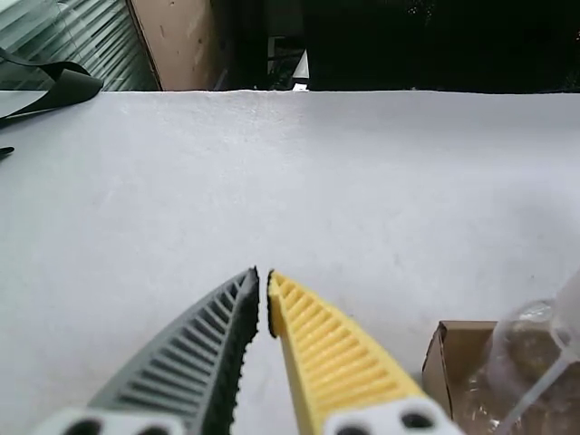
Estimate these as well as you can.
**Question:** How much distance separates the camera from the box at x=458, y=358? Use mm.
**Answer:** I'd say 178 millimeters.

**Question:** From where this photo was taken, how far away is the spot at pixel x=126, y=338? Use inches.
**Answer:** Its depth is about 9.0 inches.

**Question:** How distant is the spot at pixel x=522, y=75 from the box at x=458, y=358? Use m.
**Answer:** Straight line: 0.424 meters.

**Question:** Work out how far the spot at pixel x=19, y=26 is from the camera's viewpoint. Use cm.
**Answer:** The depth is 57.8 centimeters.

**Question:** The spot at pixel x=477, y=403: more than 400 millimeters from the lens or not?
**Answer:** no

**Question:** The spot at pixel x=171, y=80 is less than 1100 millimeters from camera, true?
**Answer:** yes

